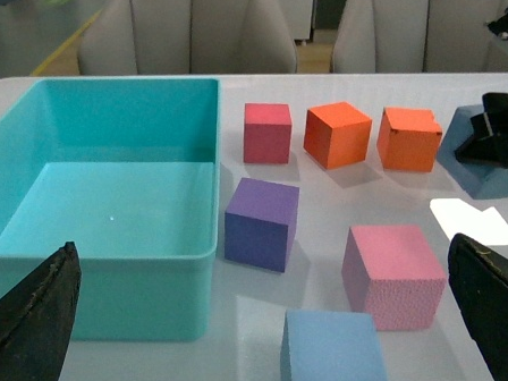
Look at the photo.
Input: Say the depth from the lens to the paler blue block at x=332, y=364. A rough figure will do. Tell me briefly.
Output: About 281 millimeters from the camera.
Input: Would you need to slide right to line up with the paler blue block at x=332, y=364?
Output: yes
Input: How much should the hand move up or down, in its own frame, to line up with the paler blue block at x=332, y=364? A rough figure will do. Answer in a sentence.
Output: Offset is 191 millimeters down.
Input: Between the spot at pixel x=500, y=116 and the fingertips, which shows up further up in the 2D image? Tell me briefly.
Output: The spot at pixel x=500, y=116 is further up in the 2D image.
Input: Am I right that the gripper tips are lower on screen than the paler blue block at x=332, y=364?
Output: No.
